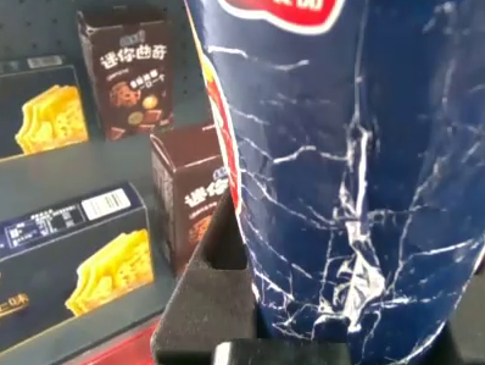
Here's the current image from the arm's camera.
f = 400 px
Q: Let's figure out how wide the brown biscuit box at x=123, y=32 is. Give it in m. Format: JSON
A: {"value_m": 0.086}
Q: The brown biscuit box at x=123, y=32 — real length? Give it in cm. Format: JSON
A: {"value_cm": 14.6}
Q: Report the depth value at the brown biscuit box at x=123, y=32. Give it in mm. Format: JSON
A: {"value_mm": 412}
